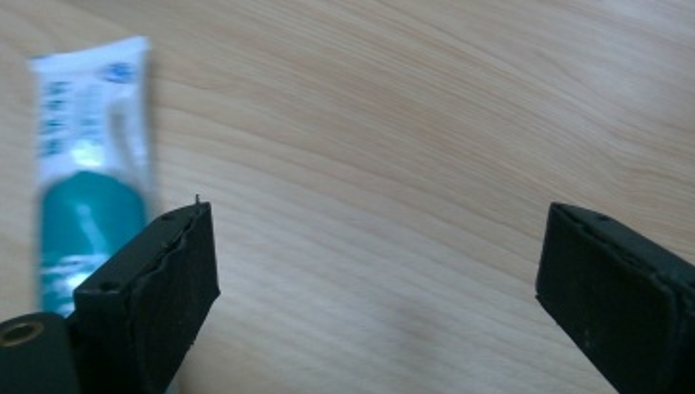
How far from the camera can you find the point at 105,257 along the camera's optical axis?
0.12m

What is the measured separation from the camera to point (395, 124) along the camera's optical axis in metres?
0.18

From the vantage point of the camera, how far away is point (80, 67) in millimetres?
159

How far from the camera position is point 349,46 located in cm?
19.5

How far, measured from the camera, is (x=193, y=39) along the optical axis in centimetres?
18.7

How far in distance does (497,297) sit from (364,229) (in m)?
0.06

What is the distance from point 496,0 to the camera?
0.22 meters

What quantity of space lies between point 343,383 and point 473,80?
0.14m

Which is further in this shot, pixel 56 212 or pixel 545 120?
pixel 545 120

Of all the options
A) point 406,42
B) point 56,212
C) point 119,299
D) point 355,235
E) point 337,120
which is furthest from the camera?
point 406,42

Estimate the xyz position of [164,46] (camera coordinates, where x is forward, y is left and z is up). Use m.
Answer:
(0.183, 0.082, 0.067)

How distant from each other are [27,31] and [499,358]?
0.23 metres

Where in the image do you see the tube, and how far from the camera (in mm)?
(90, 177), 133 mm

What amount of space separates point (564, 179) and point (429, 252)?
0.07 metres

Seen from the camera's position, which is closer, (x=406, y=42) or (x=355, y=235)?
(x=355, y=235)

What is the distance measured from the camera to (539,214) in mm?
169

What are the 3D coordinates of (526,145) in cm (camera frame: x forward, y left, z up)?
(18.2, -7.8, 2.3)

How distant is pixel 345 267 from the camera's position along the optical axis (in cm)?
15.1
